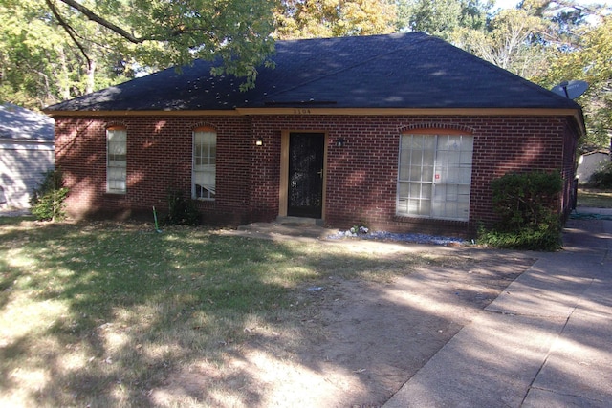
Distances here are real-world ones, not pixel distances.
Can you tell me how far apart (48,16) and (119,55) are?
964 centimetres

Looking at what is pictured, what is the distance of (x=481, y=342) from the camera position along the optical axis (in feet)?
15.7

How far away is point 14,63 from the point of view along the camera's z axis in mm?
24781

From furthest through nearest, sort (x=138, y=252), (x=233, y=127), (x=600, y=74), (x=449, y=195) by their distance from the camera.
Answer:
(x=600, y=74) > (x=233, y=127) > (x=449, y=195) > (x=138, y=252)

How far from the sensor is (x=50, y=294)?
6.53 meters

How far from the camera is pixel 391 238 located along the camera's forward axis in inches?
440

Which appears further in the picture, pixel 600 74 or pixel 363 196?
pixel 600 74

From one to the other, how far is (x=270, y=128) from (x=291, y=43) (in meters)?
5.22

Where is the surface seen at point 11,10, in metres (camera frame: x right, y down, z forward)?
(-10.24, -6.76, 17.92)

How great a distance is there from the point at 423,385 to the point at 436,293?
2.80 metres

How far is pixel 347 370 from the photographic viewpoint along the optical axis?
4262 mm

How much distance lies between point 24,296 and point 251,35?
7.03 m

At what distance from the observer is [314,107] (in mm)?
11719

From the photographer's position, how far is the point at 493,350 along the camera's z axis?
4.60 meters

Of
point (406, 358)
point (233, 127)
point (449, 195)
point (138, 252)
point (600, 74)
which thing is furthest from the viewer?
point (600, 74)

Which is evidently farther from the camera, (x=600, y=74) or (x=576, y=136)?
(x=600, y=74)

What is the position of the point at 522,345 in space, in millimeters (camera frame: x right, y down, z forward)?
(1983, 1296, 4711)

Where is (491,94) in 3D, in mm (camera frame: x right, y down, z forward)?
(3837, -2280, 10672)

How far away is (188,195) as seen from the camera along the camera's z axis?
14.0 m

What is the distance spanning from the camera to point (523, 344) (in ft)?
15.5

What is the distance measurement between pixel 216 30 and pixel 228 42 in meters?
0.37

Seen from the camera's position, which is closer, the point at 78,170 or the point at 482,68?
the point at 482,68

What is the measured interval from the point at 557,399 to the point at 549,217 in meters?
6.98
